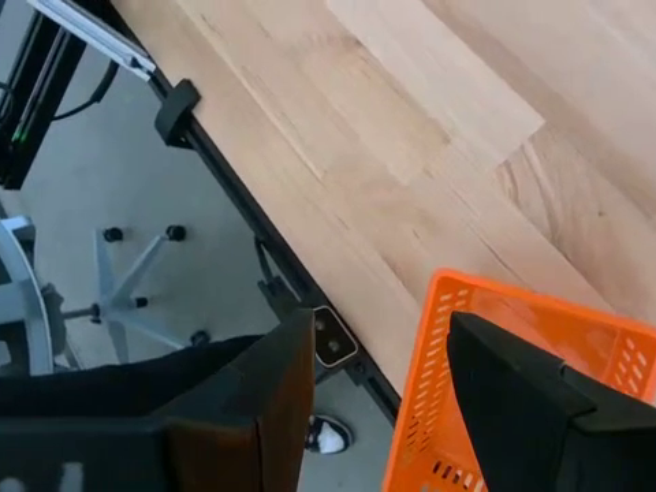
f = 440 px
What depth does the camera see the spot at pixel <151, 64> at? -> Depth: 0.432 m.
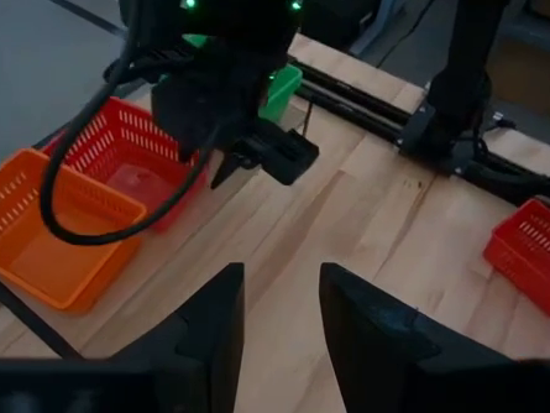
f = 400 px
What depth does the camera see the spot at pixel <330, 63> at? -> Depth: 0.864 m.
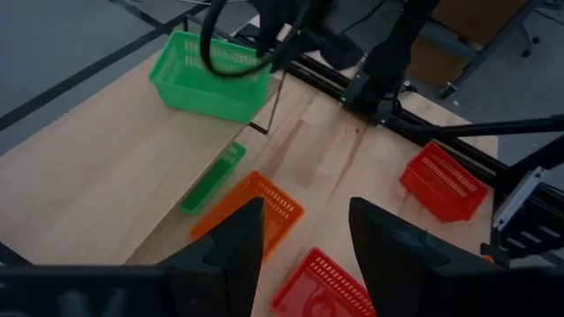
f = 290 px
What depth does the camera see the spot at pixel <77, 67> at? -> Depth: 1.643 m.
